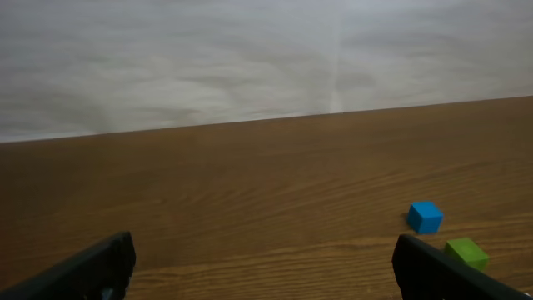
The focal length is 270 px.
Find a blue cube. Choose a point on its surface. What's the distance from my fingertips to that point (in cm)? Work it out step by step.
Where the fingertips would meet: at (261, 250), depth ≈ 9.6 cm
Blue cube: at (424, 217), depth ≈ 31.5 cm
Ahead = object depth - fingertip depth = 31.5 - 9.6 = 21.9 cm
Right of the fingertips ≈ 19.2 cm
Down from the fingertips ≈ 4.2 cm
Straight-line distance = √(ahead² + right² + down²) = √(21.9² + 19.2² + 4.2²) = 29.4 cm
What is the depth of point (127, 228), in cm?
35.2
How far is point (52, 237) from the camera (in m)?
0.342
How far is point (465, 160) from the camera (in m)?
0.462
